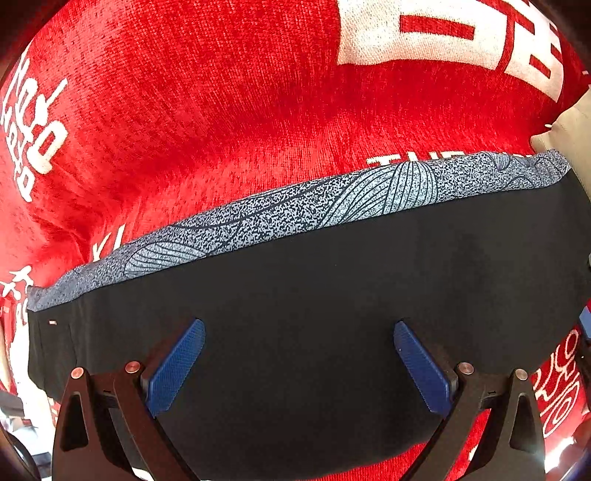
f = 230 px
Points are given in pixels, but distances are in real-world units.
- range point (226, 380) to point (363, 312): 9.2 cm
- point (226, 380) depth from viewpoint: 11.9 cm
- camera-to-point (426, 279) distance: 11.4 cm
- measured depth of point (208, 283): 14.8 cm
